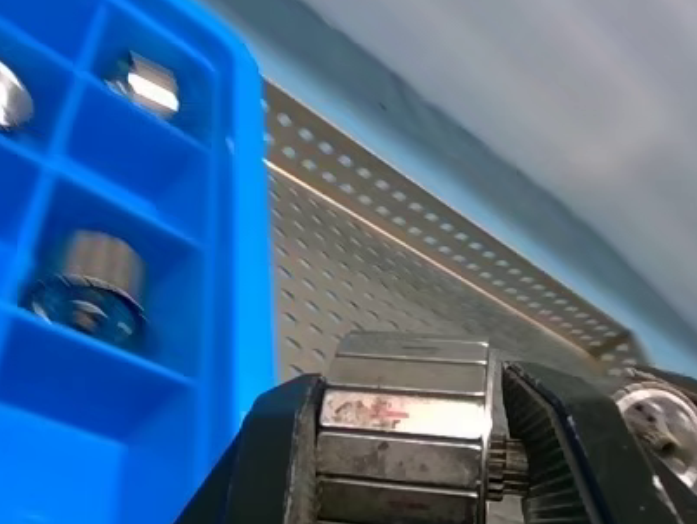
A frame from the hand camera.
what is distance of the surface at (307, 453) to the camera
roughly 8.1 centimetres
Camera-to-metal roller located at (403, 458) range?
roughly 8.4 centimetres
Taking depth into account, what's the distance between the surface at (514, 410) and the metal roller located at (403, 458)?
roughly 1.8 centimetres
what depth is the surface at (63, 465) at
roughly 17.4 centimetres
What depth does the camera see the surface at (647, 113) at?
roughly 66.2 centimetres
